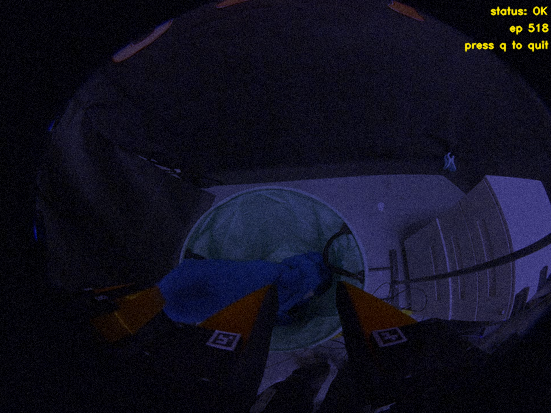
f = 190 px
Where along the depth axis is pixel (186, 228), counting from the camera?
around 941 mm
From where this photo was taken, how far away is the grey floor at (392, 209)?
around 774 mm
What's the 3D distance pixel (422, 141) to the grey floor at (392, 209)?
around 447 mm
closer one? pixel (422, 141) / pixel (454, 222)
pixel (454, 222)
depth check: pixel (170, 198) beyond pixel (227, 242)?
yep
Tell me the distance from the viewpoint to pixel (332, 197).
around 890 mm
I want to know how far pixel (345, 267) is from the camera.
around 335 mm
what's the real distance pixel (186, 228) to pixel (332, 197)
around 809 mm
